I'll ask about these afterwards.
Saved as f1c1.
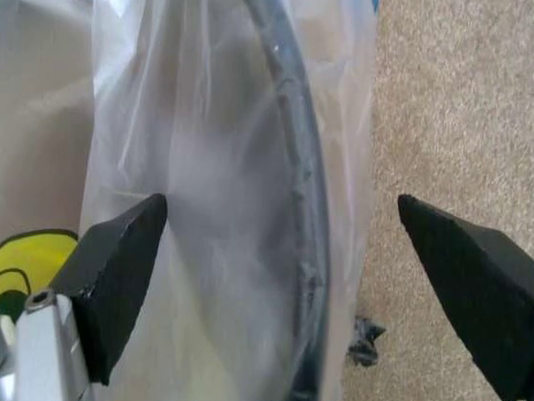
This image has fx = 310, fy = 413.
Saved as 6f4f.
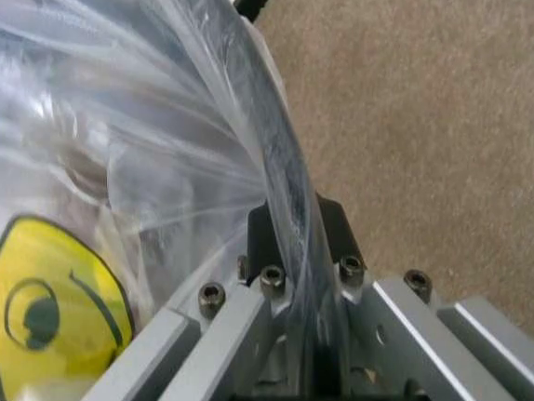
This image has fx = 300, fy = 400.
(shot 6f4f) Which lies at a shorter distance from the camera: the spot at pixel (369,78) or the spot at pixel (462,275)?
The spot at pixel (462,275) is closer.
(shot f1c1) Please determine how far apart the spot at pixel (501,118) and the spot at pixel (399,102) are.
Straight line: 0.097 m.
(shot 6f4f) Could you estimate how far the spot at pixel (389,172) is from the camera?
Depth: 0.385 m.
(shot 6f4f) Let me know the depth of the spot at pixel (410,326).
It's about 0.071 m away.
